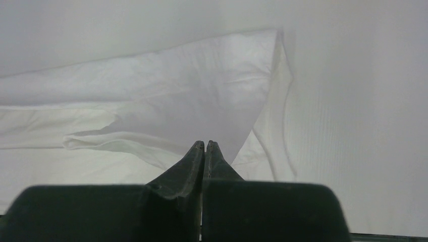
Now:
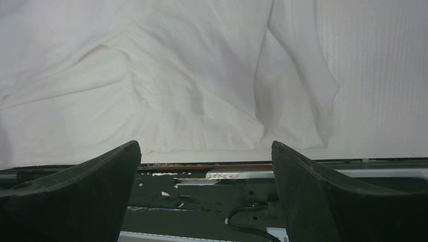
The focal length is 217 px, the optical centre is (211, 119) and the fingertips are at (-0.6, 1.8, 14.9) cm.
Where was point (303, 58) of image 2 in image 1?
[274, 154]
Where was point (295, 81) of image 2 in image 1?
[267, 169]
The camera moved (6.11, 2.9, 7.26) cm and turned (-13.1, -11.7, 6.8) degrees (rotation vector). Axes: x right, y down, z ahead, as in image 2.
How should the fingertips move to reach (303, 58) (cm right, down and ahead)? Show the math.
Match in image 1: (274, 154)
Lens distortion: small
Corrected for the turn = (274, 154) rotated by (13.1, 11.7, -6.8) degrees = (326, 94)
Disparity in y = 94 − 58 = 36 px
Pixels from centre = 94 − 119 = -25 px
Depth = (focal length × move down − pixels from centre × move ahead) ÷ disparity = (217 × 2.9 − (-25) × 7.26) ÷ 36 = (629.3 − (-181.5)) ÷ 36 = 810.8 ÷ 36 = 22.5 cm
Right of the camera = (x − centre x) × depth ÷ focal length = (303 − 211) × 22.5 ÷ 217 = 9.5 cm
Down from the camera = (y − centre y) × depth ÷ focal length = (58 − 119) × 22.5 ÷ 217 = -6.3 cm
From the fingertips = (right, down, depth) − fingertips = (9.5, -6.3, 22.5) − (-0.6, 1.8, 14.9) = (10.1, -8.1, 7.6) cm
Would closing now pinch that exact spot? no
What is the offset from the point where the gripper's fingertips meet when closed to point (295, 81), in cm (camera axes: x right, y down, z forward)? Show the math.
Match in image 1: (267, 169)
Lens distortion: small
Corrected for the turn = (267, 169) rotated by (13.1, 11.7, -6.8) degrees = (319, 110)
Disparity in y = 110 − 81 = 29 px
Pixels from centre = 110 − 119 = -9 px
Depth = (focal length × move down − pixels from centre × move ahead) ÷ disparity = (217 × 2.9 − (-9) × 7.26) ÷ 29 = (629.3 − (-65.34)) ÷ 29 = 694.64 ÷ 29 = 24.0 cm
Right of the camera = (x − centre x) × depth ÷ focal length = (295 − 211) × 24.0 ÷ 217 = 9.3 cm
Down from the camera = (y − centre y) × depth ÷ focal length = (81 − 119) × 24.0 ÷ 217 = -4.2 cm
From the fingertips = (right, down, depth) − fingertips = (9.3, -4.2, 24.0) − (-0.6, 1.8, 14.9) = (9.9, -6.0, 9.1) cm
Would closing now pinch that exact spot? no
